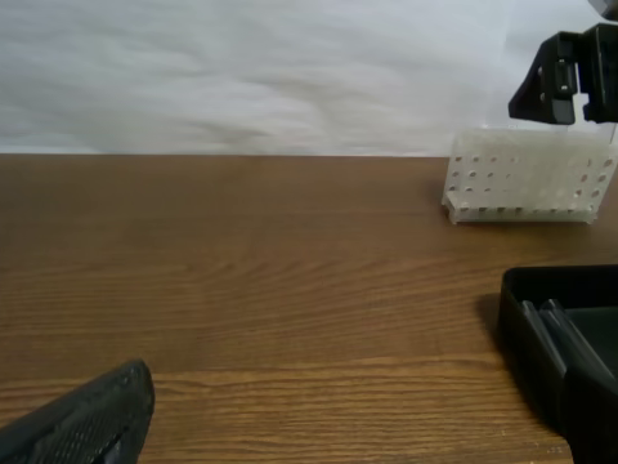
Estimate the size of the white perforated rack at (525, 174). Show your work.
Actual span ≈ 18.9 cm
Edges: (447, 175), (612, 175)
Span in the image = 612 − 447 = 165 px
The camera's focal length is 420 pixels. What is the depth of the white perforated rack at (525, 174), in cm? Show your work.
Depth = focal length × actual span ÷ span in the image = 420 × 18.9 ÷ 165 = 48.1 cm
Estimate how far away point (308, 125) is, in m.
0.598
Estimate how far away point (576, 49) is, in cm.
31.6
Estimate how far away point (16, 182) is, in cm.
49.9
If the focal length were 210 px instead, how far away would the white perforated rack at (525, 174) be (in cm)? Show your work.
Depth = focal length × actual span ÷ span in the image = 210 × 18.9 ÷ 165 = 24.1 cm
